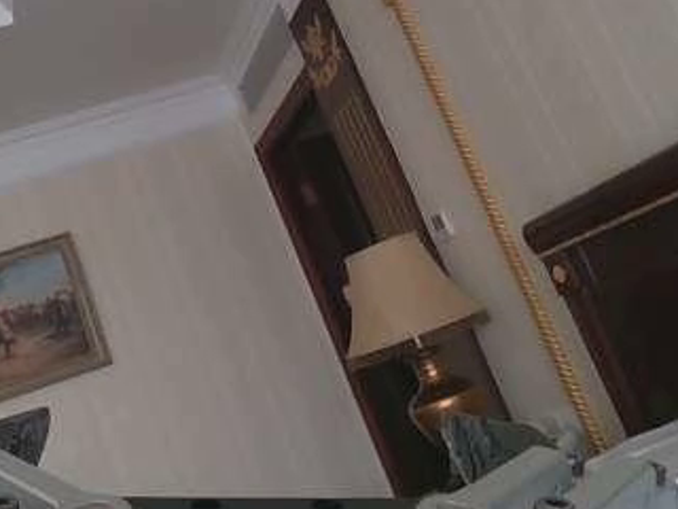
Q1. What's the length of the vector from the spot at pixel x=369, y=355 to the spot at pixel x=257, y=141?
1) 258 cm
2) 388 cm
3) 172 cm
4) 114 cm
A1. 3)

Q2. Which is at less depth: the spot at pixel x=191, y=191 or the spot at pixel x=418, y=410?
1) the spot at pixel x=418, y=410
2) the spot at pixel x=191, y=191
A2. 1)

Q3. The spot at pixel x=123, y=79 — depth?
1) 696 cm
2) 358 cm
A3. 2)

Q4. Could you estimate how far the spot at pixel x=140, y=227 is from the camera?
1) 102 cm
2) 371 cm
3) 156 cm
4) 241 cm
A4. 2)

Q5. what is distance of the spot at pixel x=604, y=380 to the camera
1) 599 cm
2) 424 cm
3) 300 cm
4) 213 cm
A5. 4)

